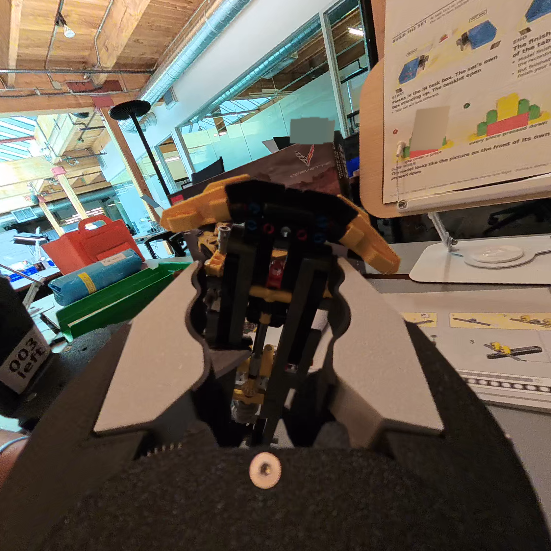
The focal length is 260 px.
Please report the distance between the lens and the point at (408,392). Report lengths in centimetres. 6.7 cm.
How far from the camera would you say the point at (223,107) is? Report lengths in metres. 5.111 m.
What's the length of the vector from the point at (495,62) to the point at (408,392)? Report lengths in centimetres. 44.3 cm.
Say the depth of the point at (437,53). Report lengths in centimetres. 36.9 cm.
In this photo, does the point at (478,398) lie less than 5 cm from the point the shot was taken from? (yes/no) No.
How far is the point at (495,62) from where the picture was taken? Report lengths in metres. 0.329 m.
